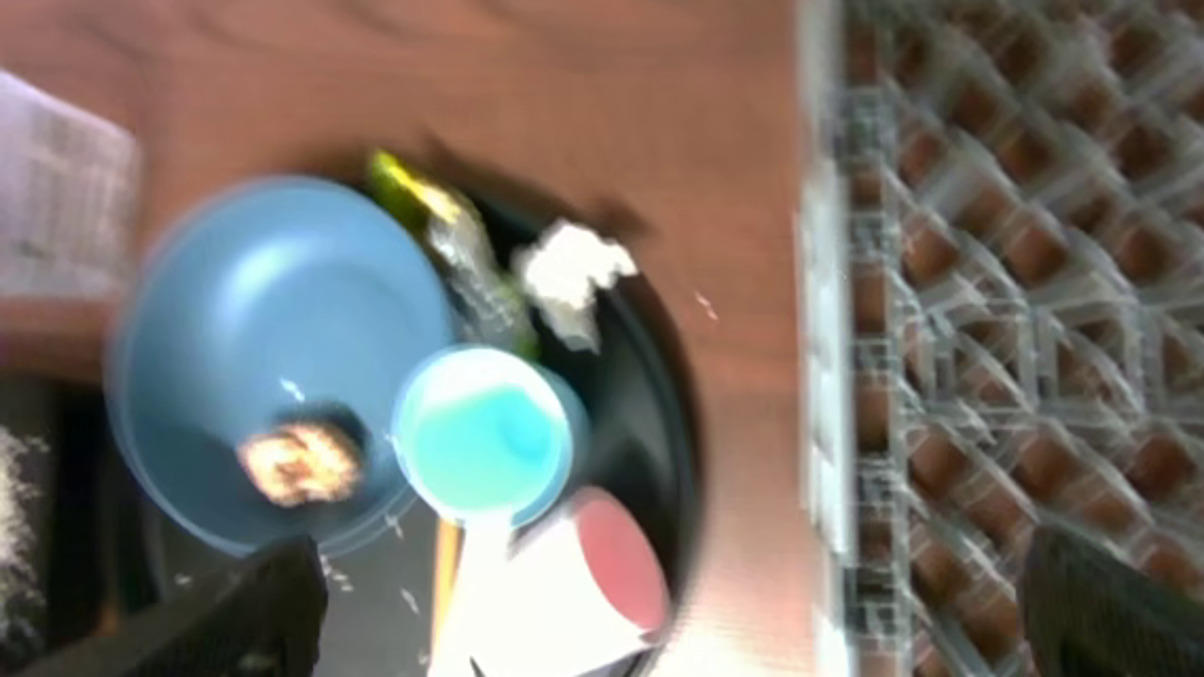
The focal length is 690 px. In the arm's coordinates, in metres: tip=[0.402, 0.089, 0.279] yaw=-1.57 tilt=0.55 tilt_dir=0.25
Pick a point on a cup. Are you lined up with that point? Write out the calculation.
Cup: at (576, 614)
Spot straight below the gripper: (749, 454)
Error right in the picture ≈ -0.075 m
Error up in the picture ≈ -0.068 m
Picture right, in the arm's axes = (cos(yaw), sin(yaw)) = (cos(-1.57), sin(-1.57)) = (0.001, -1.000)
Picture up, in the arm's axes = (-sin(yaw), cos(yaw)) = (1.000, 0.001)
Move = error right · picture right + error up · picture up = -0.075 · (0.001, -1.000) + (-0.068) · (1.000, 0.001) = (-0.068, 0.075) m
Goal = tip + move = (0.402, 0.089) + (-0.068, 0.075) = (0.334, 0.164) m
Length of the move = √((-0.068)² + 0.075²) = 0.101 m
Lined up (within 0.02 m)? 0.101 ≥ 0.02, so no
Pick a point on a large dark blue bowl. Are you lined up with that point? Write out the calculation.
Large dark blue bowl: at (284, 320)
Spot straight below the gripper: (749, 454)
Error right in the picture ≈ -0.280 m
Error up in the picture ≈ 0.076 m
Picture right, in the arm's axes = (cos(yaw), sin(yaw)) = (cos(-1.57), sin(-1.57)) = (0.001, -1.000)
Picture up, in the arm's axes = (-sin(yaw), cos(yaw)) = (1.000, 0.001)
Move = error right · picture right + error up · picture up = -0.280 · (0.001, -1.000) + 0.076 · (1.000, 0.001) = (0.076, 0.280) m
Goal = tip + move = (0.402, 0.089) + (0.076, 0.280) = (0.478, 0.369) m
Length of the move = √(0.076² + 0.280²) = 0.290 m
Lined up (within 0.02 m)? 0.290 ≥ 0.02, so no
